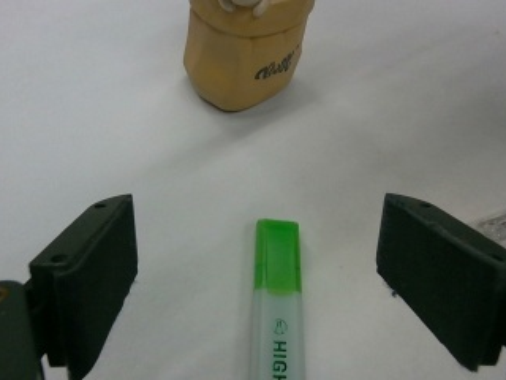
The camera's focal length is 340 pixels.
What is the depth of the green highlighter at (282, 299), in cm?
16.3
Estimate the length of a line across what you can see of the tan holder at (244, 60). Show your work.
Physical size ≈ 7.9 cm
Opposite edges: (184, 56), (299, 56)
Apparent size = 299 - 184 = 115 px
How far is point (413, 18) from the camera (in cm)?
32.9
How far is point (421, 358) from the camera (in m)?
0.169
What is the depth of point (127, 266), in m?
0.091
